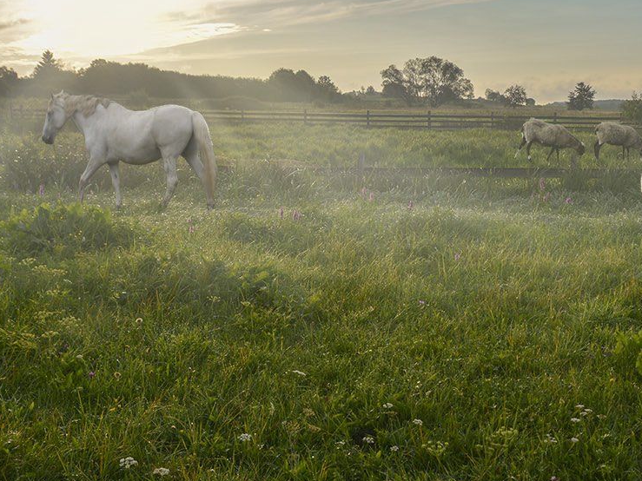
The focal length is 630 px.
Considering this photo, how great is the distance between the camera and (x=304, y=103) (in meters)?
9.61

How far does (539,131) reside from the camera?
29.7 feet

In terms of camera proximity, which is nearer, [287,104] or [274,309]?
[274,309]

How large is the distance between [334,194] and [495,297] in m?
5.43

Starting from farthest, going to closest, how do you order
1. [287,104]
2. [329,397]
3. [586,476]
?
[287,104] > [329,397] > [586,476]

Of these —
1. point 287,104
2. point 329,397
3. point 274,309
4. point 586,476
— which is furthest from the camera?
point 287,104

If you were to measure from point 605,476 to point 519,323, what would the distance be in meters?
2.14

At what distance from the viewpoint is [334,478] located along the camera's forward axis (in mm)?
3736

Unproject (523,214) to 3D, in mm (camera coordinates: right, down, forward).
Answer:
(3063, -399, 9124)

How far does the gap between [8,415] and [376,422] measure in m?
2.41

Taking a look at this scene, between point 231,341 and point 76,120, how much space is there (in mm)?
6614

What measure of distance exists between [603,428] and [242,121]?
835 cm

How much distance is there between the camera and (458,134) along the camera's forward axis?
10041 mm

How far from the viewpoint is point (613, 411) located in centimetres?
413

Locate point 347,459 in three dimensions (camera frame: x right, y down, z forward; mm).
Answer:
(179, 1337, 3888)

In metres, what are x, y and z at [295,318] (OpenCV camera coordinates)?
(-0.21, 0.71, 5.87)

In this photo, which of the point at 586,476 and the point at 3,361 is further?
the point at 3,361

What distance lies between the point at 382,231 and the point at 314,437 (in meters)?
4.94

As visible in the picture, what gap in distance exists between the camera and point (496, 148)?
10.2m

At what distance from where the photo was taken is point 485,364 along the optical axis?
4.91 meters

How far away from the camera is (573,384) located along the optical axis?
14.6 ft

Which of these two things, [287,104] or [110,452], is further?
[287,104]

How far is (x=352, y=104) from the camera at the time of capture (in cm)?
919
